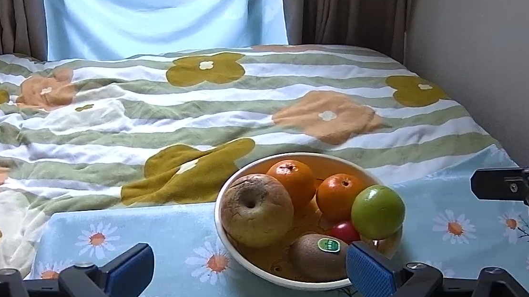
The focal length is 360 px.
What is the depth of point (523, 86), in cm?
83.1
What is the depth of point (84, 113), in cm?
97.3
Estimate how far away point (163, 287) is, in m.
0.336
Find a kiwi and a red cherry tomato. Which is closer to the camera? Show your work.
Kiwi: at (317, 257), depth ≈ 31.4 cm
Red cherry tomato: at (344, 232), depth ≈ 35.1 cm
Compare the depths: 31.4 < 35.1
Closer to the camera: kiwi
